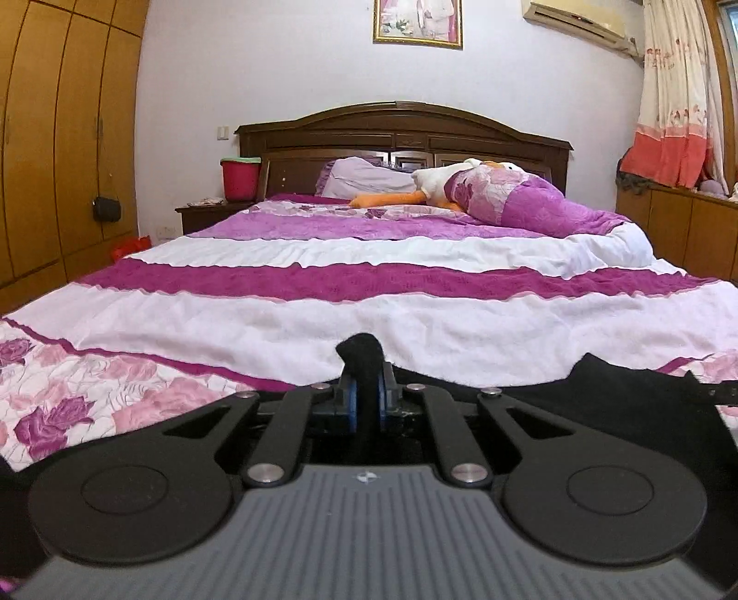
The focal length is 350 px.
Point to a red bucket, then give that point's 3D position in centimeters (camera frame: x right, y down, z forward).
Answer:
(240, 178), at (-73.6, -64.2, 181.5)

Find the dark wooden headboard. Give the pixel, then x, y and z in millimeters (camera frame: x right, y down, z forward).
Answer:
[401, 134], at (195, -918, 1888)

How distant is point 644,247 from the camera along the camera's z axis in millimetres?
723

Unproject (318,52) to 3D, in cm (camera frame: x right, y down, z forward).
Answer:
(-31.2, -146.8, 175.6)

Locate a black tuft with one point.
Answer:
(362,353)

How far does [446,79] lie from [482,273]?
176.0cm

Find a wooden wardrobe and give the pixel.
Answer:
(60, 139)

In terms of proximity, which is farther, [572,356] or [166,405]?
[572,356]

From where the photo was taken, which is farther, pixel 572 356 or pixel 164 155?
pixel 164 155

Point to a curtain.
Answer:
(669, 102)

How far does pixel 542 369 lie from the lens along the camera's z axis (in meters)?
0.30

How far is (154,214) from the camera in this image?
6.996 feet

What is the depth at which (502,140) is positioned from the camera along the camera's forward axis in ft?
6.11

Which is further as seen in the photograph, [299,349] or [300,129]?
[300,129]

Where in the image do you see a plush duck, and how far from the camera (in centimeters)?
(443, 183), 137.5 centimeters

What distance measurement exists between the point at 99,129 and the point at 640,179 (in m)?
3.50

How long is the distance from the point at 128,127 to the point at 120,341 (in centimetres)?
241.5

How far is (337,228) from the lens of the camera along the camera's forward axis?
1.08 meters

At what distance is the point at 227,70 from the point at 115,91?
2.739 feet

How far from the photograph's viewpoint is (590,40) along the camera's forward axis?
61.44 inches

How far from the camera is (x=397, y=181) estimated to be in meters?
1.75

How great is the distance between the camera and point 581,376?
27.6 cm

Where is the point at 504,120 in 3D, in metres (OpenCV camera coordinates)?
(0.844, -1.056, 1.850)
